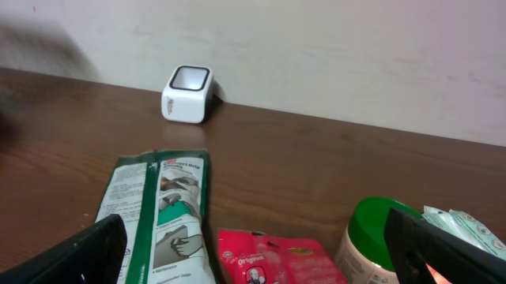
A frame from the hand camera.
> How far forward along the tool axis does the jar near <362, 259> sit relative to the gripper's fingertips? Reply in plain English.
To be level with the jar near <362, 259>, the gripper must still advance 8 cm.
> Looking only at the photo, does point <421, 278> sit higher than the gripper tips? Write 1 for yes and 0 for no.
0.
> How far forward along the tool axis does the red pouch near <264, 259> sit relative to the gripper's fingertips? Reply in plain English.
To be level with the red pouch near <264, 259>, the gripper must still advance 9 cm.
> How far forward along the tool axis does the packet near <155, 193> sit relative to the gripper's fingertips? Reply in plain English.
To be level with the packet near <155, 193>, the gripper must still advance 18 cm.
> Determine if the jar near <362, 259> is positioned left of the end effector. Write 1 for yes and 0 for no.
0
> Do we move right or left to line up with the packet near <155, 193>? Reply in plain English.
The packet near <155, 193> is positioned to the gripper's left.
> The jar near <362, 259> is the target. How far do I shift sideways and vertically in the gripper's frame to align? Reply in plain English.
Aligning the claw with the jar near <362, 259> in gripper coordinates takes 9 cm to the right and 11 cm down.
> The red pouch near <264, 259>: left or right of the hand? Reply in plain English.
With respect to the fingers, the red pouch near <264, 259> is located on the right.
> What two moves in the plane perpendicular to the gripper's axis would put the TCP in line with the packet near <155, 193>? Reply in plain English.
To line the gripper up with the packet near <155, 193> in its own frame, it should move 12 cm to the left and 11 cm down.
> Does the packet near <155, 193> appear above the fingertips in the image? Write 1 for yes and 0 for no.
1.
